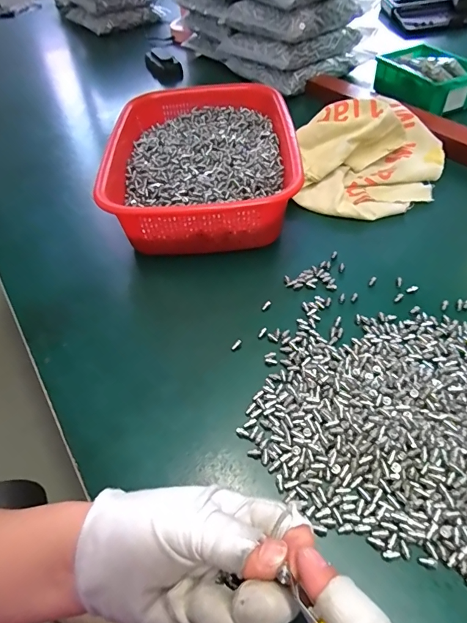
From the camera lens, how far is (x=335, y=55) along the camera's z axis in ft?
2.234

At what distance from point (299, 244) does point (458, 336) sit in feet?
0.579

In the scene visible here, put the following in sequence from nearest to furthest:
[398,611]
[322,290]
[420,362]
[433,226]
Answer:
[398,611] < [420,362] < [322,290] < [433,226]

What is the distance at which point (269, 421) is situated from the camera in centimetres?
29.0

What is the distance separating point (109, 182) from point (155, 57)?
21.72 inches

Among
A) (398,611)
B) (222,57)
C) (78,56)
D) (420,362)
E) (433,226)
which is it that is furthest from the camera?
(78,56)

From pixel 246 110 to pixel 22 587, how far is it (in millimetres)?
554

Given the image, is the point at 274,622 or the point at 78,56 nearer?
the point at 274,622

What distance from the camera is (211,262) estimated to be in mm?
419

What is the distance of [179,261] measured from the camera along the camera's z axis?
42.7cm

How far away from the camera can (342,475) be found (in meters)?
0.261

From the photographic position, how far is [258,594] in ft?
0.563

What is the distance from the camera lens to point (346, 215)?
1.463 feet

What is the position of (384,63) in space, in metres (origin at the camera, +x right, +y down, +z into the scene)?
(0.236, -0.386, 0.616)

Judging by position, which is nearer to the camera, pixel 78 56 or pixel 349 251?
pixel 349 251

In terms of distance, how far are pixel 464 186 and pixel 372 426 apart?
0.343 metres

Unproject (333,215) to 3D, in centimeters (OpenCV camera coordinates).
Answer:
(11.4, -10.9, 44.9)

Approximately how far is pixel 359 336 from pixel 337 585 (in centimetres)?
20.8

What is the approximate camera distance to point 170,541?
186mm

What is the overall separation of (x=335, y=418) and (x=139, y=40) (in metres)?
1.133

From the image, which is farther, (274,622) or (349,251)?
(349,251)

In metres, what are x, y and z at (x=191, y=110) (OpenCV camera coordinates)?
(-0.059, -0.281, 0.552)

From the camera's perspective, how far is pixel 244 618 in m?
0.167
